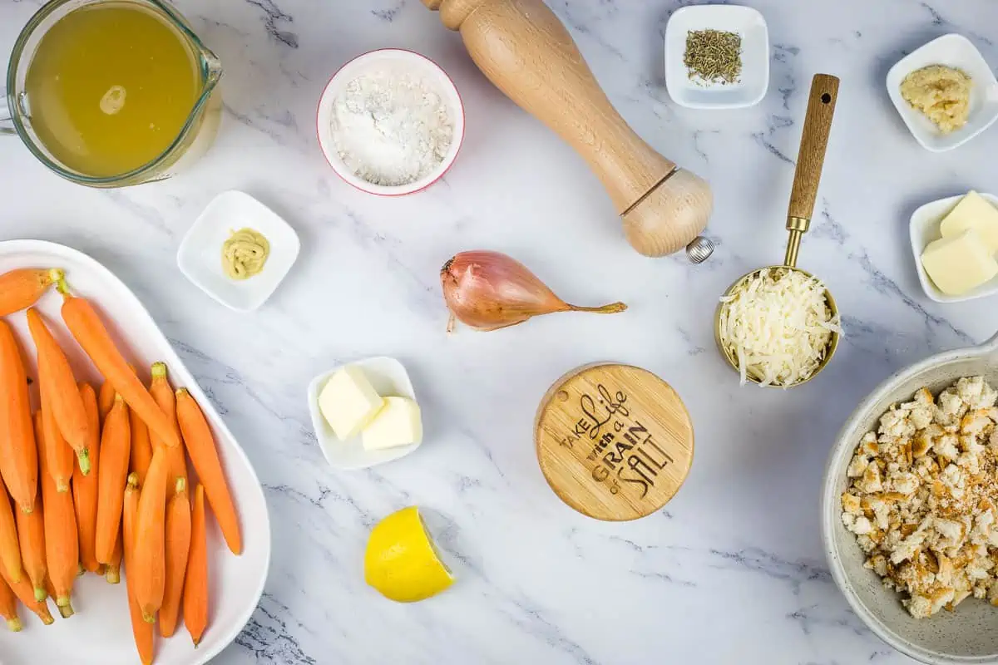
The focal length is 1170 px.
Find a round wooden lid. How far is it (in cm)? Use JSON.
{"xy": [614, 441], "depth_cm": 63.4}
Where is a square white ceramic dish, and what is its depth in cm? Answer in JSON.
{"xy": [216, 234], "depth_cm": 66.7}
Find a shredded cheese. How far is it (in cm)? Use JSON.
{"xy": [778, 326], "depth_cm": 65.0}
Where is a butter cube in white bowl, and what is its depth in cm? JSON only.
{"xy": [364, 413], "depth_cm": 63.7}
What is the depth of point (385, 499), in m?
0.687
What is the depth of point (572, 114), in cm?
63.3
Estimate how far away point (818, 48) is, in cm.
69.9
